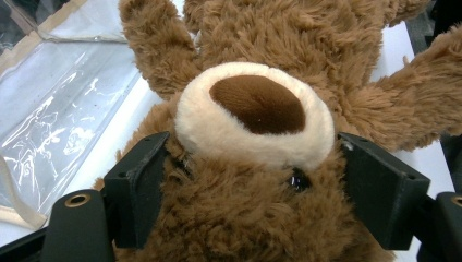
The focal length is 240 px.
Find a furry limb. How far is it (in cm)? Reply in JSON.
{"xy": [155, 28], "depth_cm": 15.7}
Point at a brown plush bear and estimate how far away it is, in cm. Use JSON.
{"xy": [265, 88], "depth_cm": 9.2}
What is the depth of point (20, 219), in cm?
18.9
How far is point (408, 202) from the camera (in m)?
0.066
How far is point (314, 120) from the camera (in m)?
0.090
